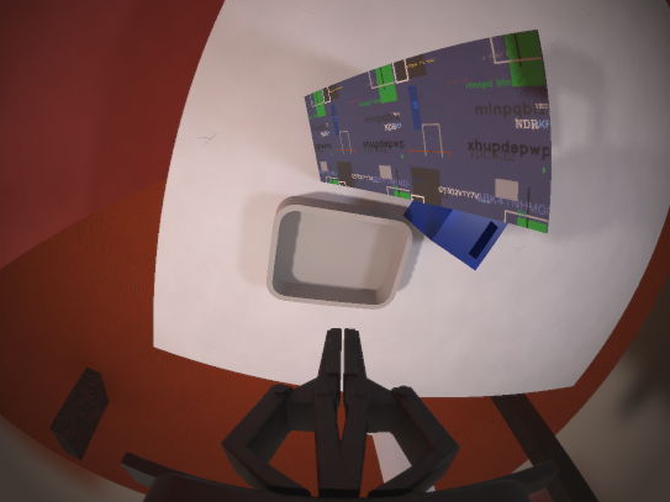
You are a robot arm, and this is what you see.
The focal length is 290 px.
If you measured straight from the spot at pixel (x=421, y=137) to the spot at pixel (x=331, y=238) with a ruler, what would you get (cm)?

15

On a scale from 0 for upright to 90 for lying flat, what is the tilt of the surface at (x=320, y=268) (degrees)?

90

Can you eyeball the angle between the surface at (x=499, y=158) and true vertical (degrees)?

23

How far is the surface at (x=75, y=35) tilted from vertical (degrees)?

0

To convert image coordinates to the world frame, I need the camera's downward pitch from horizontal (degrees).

65

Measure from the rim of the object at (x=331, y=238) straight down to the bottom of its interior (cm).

3

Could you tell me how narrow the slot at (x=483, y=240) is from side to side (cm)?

1

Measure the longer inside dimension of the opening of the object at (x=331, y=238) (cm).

11

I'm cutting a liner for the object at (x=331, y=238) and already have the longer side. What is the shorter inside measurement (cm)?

8

